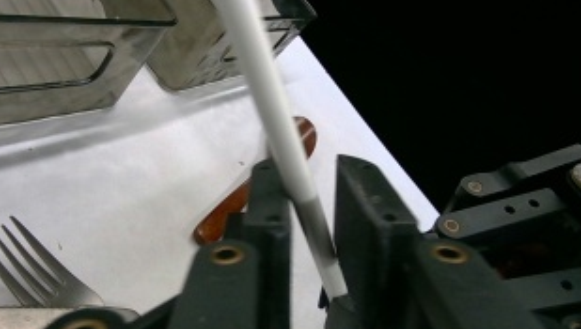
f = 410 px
camera range to point <153, 207>: 24 centimeters
the fork seen at <34, 266> distance from viewpoint: 17 centimeters
point <34, 183> depth: 20 centimeters
d(the fork seen at <34, 266>, point <518, 177>): 20 centimeters
depth reading for point <79, 32>: 17 centimeters
estimated depth of point <78, 303>: 18 centimeters
camera depth of point <296, 89>: 45 centimeters
point <8, 93> depth estimate: 18 centimeters
